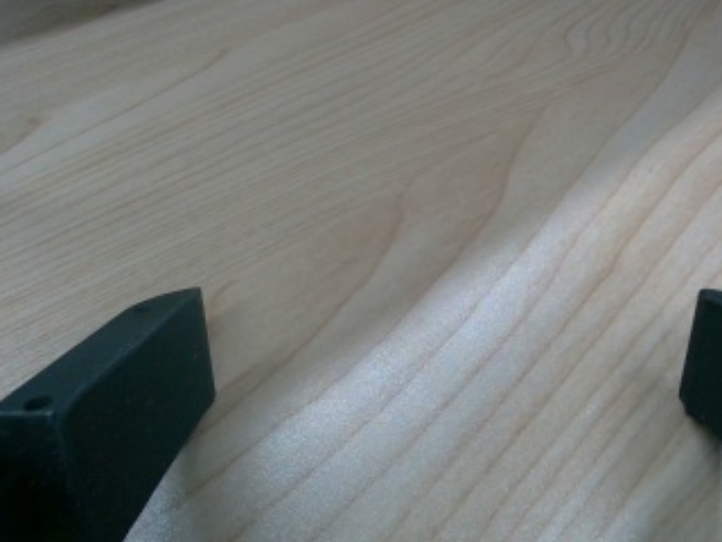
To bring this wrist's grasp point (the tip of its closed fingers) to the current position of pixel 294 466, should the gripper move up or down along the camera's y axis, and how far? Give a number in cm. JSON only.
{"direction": "down", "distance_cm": 2.9}

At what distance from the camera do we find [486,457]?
3.58 inches

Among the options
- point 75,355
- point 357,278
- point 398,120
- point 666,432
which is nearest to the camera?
point 75,355

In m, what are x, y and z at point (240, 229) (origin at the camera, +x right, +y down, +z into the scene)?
(-0.031, -0.011, 0.131)

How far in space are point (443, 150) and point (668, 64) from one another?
0.315 ft

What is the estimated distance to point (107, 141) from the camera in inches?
6.20

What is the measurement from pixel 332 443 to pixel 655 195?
0.11 m

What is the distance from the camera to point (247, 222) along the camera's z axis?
0.435ft

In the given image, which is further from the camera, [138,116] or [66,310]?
[138,116]

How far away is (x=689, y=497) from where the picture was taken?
3.29 inches

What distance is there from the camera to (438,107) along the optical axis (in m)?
0.16

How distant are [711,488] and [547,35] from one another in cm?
16.5

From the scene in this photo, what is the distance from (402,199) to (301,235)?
0.03 m

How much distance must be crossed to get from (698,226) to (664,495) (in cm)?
7.2

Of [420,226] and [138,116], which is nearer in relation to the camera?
[420,226]

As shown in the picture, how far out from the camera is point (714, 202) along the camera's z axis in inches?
4.93

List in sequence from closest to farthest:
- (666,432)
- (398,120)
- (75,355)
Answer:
(75,355) → (666,432) → (398,120)

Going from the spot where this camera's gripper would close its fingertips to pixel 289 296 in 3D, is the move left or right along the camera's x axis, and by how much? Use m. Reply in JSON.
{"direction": "left", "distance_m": 0.036}

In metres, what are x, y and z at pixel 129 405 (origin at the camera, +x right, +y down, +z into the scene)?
(-0.031, 0.018, 0.069)

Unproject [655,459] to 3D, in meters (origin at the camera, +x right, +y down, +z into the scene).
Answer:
(0.056, 0.036, 0.088)

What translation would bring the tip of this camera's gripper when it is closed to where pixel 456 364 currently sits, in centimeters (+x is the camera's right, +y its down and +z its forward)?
(0.1, 1.2, -0.9)

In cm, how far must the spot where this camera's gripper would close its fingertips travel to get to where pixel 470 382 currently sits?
2.0

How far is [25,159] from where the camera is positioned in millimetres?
154

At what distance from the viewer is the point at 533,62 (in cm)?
17.2

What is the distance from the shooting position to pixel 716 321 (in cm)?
7.4

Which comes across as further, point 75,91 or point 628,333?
point 75,91

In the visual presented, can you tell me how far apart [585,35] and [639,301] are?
0.12m
